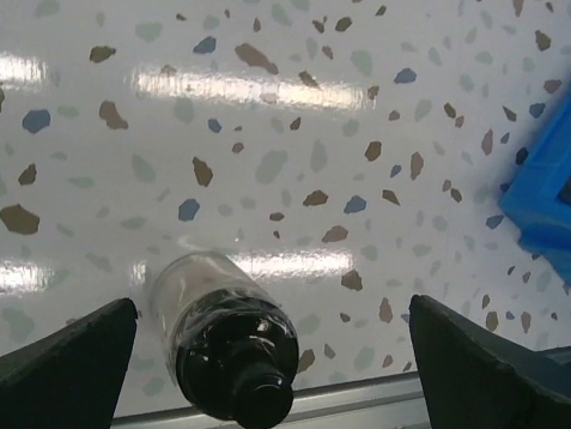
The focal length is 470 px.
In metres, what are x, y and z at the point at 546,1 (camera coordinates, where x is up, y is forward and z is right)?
(0.177, 0.384, 0.218)

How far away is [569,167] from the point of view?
0.34 m

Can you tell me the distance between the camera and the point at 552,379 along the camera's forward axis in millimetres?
78

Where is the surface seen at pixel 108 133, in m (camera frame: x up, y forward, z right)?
(0.048, 0.282, -0.106)

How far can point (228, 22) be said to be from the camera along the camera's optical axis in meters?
0.30

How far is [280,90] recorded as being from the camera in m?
0.32

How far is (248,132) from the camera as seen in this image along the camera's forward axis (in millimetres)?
311

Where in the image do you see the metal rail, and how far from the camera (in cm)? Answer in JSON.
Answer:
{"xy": [363, 421], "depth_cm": 36.3}

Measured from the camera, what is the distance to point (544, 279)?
1.368 feet

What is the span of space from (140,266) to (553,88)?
36.7cm

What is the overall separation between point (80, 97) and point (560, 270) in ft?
1.34

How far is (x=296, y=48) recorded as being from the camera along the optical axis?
316 mm

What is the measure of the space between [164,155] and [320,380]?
0.653 ft

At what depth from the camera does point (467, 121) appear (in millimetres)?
370

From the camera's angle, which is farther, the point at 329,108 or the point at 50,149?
the point at 329,108

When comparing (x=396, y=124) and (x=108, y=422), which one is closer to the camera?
(x=108, y=422)

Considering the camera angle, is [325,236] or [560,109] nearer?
[325,236]

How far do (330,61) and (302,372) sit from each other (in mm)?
224

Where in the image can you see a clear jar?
(213,319)
